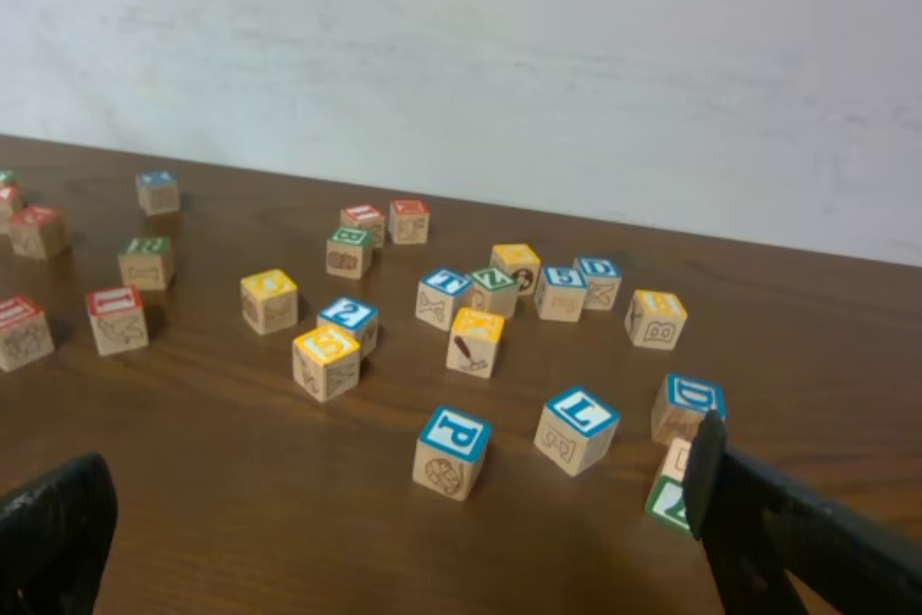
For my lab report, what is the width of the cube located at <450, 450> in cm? ~3.3 cm
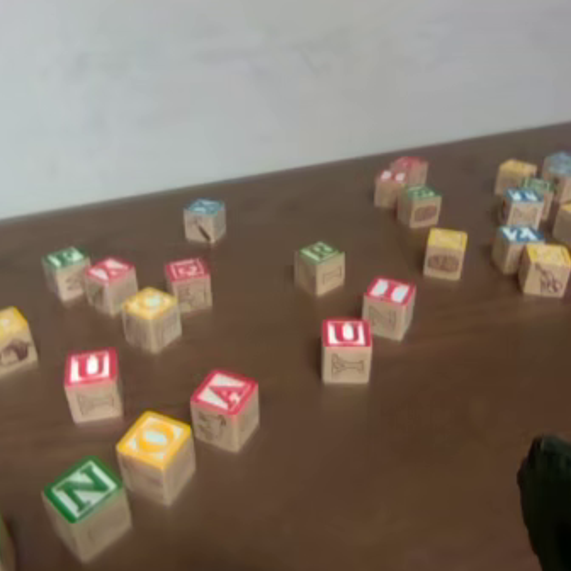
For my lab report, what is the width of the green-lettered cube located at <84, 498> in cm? ~3.6 cm
